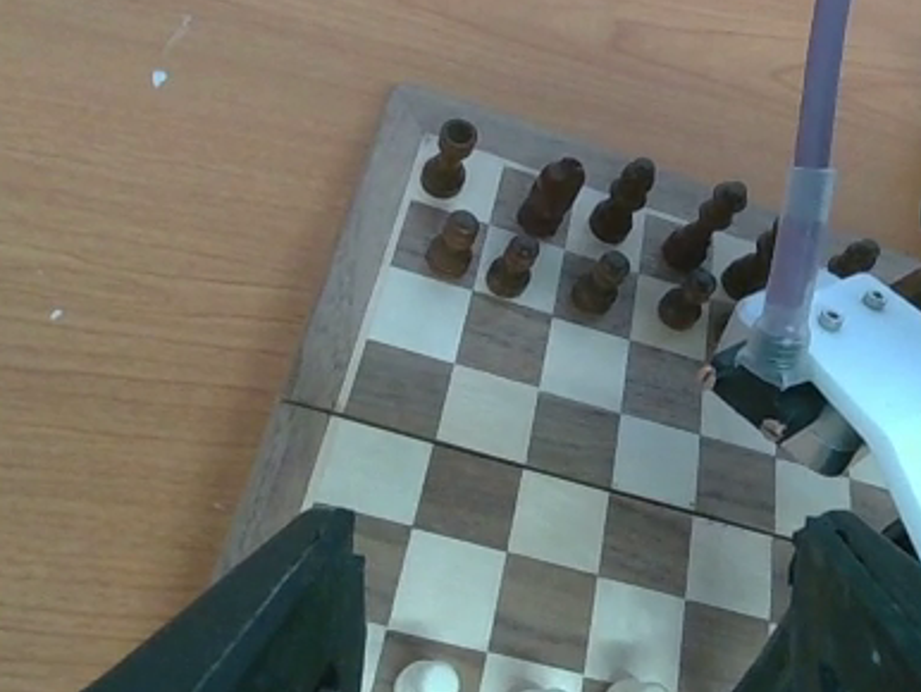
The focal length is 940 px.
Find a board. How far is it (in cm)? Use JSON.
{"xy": [578, 526], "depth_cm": 30.4}
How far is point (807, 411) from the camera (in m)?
0.20
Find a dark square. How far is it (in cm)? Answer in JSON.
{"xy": [545, 604], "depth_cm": 28.7}
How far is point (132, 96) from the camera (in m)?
0.36
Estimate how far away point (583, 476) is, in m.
0.31
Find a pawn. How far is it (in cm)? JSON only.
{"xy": [449, 251], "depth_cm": 33.0}
